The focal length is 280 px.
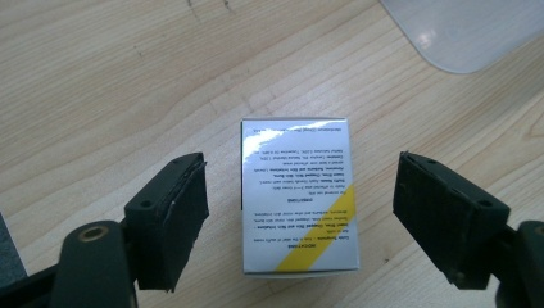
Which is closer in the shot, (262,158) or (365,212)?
(262,158)

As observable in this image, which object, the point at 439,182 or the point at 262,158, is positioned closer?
the point at 439,182

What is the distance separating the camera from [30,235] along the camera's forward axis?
14.9cm

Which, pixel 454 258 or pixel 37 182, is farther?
pixel 37 182

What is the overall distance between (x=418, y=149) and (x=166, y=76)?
0.517 ft

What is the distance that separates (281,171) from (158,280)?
5.9cm

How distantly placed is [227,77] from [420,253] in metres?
0.149

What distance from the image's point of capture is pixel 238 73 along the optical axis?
0.558 feet

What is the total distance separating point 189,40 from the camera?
174mm

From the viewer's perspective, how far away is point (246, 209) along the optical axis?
10.8cm

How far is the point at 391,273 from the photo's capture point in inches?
5.90

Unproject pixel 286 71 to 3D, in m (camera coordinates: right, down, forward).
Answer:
(0.009, -0.051, 0.171)

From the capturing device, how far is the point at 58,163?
0.157 m

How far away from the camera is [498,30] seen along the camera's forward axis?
18.1 cm

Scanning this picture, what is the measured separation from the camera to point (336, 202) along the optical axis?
0.360 ft

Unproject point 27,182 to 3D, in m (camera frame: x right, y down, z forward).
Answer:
(-0.137, 0.016, 0.154)

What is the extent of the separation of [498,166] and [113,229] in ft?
0.647

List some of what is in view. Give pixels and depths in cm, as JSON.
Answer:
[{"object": "small box", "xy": [298, 193], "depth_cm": 11.0}]
